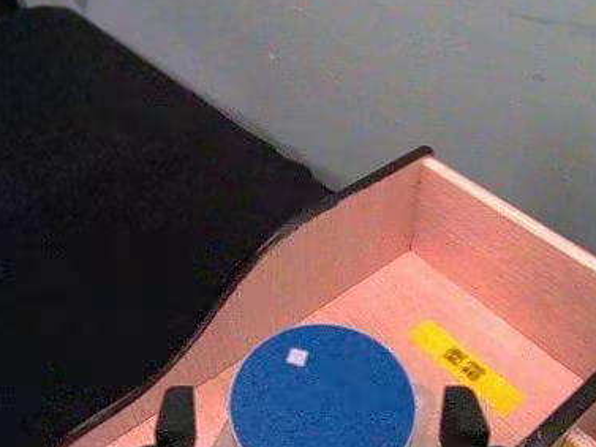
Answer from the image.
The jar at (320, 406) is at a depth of 6.7 inches.
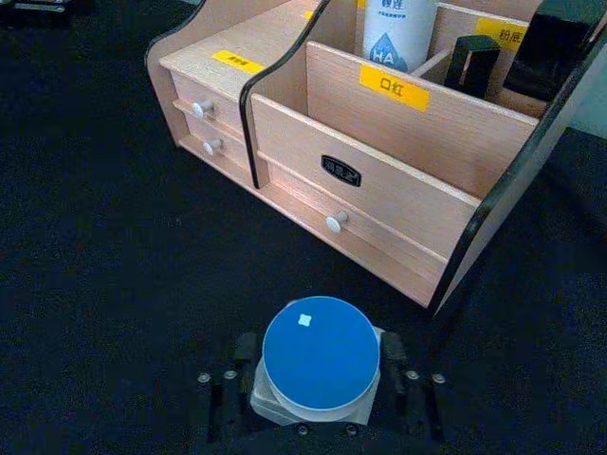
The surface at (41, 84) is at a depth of 17.9 inches.
